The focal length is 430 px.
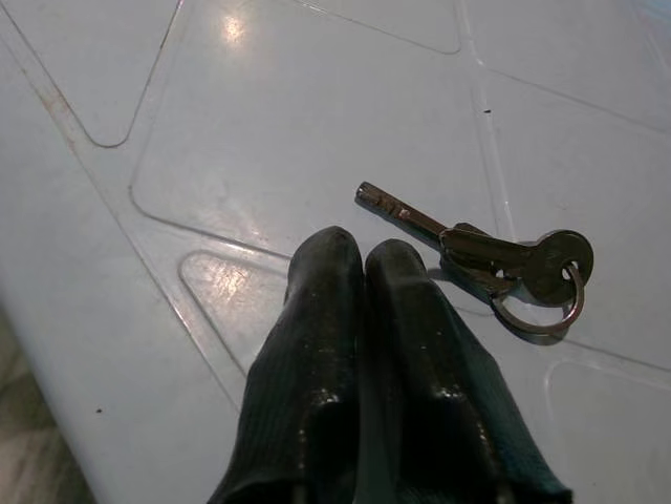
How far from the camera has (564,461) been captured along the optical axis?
0.325ft

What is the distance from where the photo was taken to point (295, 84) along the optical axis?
5.59 inches

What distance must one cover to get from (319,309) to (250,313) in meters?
0.03

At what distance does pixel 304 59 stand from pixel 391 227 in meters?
0.07

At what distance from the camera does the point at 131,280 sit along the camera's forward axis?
0.09m

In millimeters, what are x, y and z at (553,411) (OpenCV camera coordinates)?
(53, 40, 105)

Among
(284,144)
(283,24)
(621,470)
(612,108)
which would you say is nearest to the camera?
(621,470)

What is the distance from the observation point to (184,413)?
0.273ft

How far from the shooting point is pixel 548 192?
0.15 m

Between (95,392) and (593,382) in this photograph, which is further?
(593,382)

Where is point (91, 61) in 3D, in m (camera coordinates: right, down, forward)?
(-0.070, -0.054, 0.121)

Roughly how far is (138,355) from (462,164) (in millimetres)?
112

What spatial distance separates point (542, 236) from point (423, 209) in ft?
0.12

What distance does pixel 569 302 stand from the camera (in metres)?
0.12

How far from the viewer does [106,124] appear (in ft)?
0.37

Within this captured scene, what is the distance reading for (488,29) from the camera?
0.638ft

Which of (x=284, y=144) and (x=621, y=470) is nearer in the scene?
(x=621, y=470)

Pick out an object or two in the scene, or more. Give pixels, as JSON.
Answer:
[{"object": "ring", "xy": [535, 316]}]
